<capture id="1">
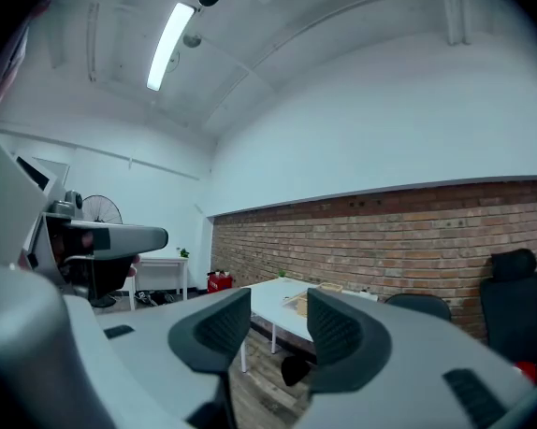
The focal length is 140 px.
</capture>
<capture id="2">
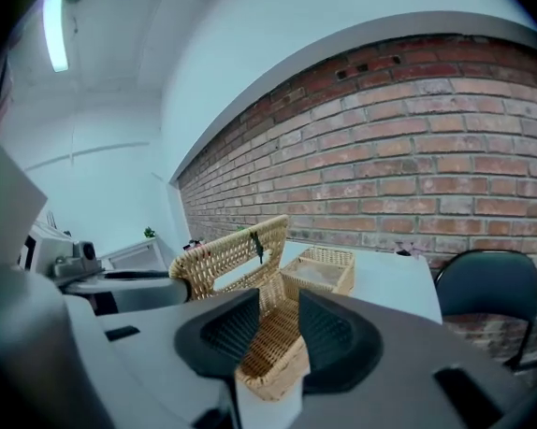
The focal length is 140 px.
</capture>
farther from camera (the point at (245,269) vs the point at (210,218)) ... point at (210,218)
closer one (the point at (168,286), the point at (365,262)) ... point at (168,286)
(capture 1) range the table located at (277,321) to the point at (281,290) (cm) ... 39
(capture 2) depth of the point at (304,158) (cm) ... 50
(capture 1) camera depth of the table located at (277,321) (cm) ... 50
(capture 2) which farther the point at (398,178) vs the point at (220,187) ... point at (220,187)
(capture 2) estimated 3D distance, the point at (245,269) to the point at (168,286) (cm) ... 40
